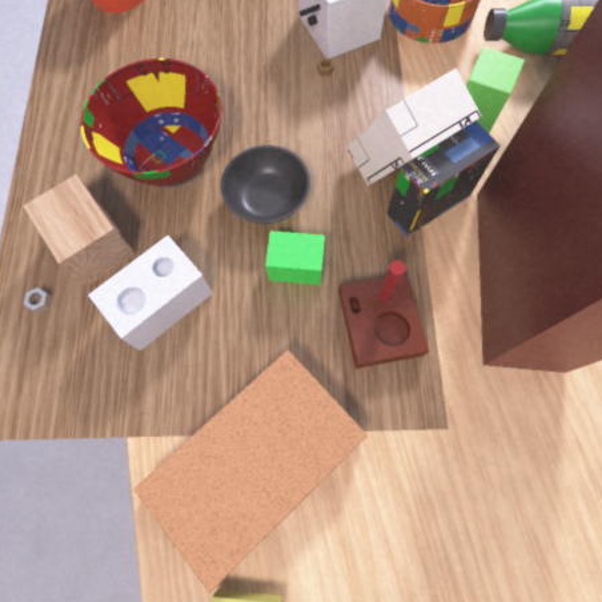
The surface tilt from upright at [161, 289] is 90°.
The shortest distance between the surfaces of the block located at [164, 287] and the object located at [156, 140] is 0.054 m.
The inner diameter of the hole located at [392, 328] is 0.031 m.
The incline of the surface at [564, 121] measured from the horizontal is 90°.
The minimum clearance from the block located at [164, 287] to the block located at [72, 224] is 0.032 m.
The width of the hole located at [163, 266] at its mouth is 0.019 m.
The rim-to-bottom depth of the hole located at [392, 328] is 0.009 m.
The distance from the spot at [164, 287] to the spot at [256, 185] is 0.147 m.
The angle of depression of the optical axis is 71°.
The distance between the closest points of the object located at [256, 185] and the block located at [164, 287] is 0.061 m.
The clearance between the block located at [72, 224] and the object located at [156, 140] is 0.024 m.
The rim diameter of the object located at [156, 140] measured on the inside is 0.125 m.
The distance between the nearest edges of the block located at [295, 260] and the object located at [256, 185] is 0.013 m.
